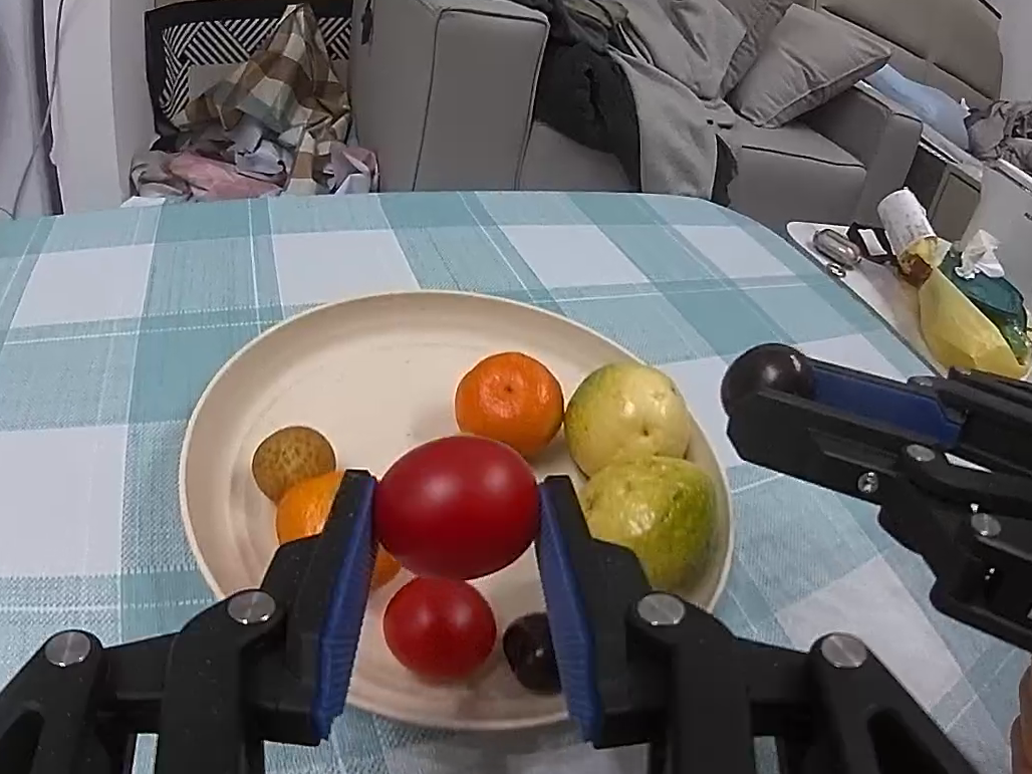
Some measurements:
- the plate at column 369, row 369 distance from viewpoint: 26.6 centimeters
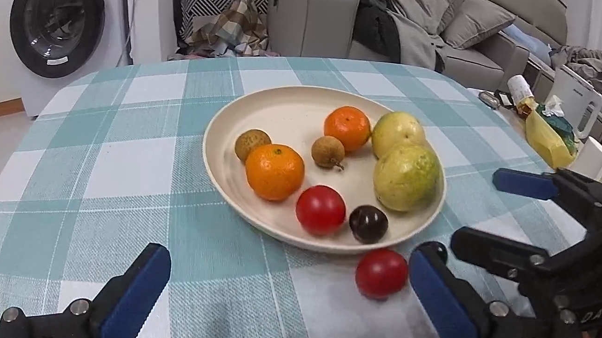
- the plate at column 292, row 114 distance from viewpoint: 28.5 centimeters
